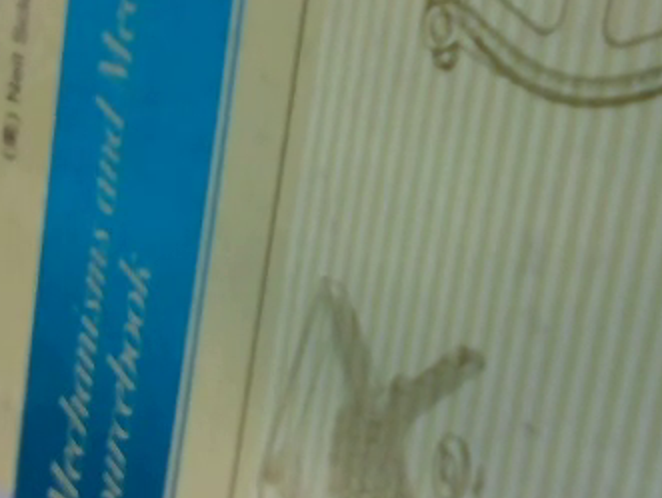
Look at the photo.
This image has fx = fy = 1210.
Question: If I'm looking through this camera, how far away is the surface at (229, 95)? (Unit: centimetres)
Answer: 20.1 centimetres.

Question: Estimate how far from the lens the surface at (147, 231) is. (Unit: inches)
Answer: 8.5 inches.

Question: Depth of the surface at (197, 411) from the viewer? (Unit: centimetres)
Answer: 21.0 centimetres.

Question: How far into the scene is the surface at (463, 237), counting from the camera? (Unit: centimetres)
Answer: 17.0 centimetres.

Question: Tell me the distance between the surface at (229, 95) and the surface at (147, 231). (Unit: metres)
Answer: 0.031 metres.

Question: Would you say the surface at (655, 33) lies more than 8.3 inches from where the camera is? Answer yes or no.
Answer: No.

